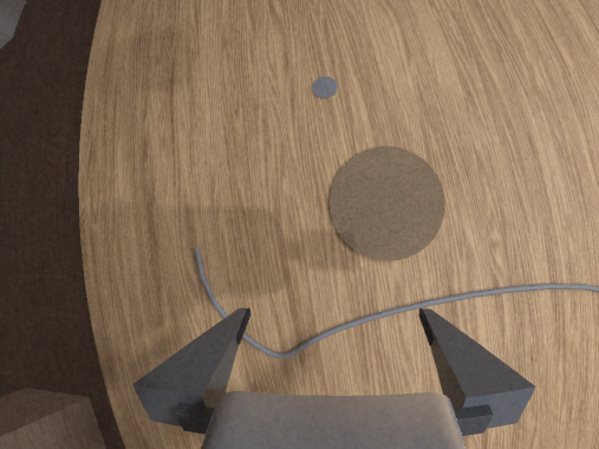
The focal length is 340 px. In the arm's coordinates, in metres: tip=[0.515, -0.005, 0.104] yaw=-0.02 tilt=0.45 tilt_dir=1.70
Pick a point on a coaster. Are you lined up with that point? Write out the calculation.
Coaster: at (386, 203)
Spot straight below the gripper: (344, 292)
Offset right in the image ≈ 0.037 m
Offset up in the image ≈ 0.078 m
Image right, in the arm's axes = (cos(yaw), sin(yaw)) = (cos(-0.02), sin(-0.02)) = (1.000, -0.020)
Image up, in the arm's axes = (-sin(yaw), cos(yaw)) = (0.020, 1.000)
Move = offset right × image right + offset up × image up = 0.037 × (1.000, -0.020) + 0.078 × (0.020, 1.000) = (0.039, 0.077) m
Target = tip + move = (0.515, -0.005) + (0.039, 0.077) = (0.554, 0.072) m
Length of the move = √(0.039² + 0.077²) = 0.086 m
Lined up (within 0.02 m)? 0.086 ≥ 0.02, so no
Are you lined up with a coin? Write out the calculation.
Coin: at (325, 88)
Spot straight below the gripper: (344, 292)
Offset right in the image ≈ -0.017 m
Offset up in the image ≈ 0.195 m
Image right, in the arm's axes = (cos(yaw), sin(yaw)) = (cos(-0.02), sin(-0.02)) = (1.000, -0.020)
Image up, in the arm's axes = (-sin(yaw), cos(yaw)) = (0.020, 1.000)
Move = offset right × image right + offset up × image up = -0.017 × (1.000, -0.020) + 0.195 × (0.020, 1.000) = (-0.013, 0.195) m
Target = tip + move = (0.515, -0.005) + (-0.013, 0.195) = (0.502, 0.190) m
Length of the move = √((-0.013)² + 0.195²) = 0.195 m
Lined up (within 0.02 m)? 0.195 ≥ 0.02, so no
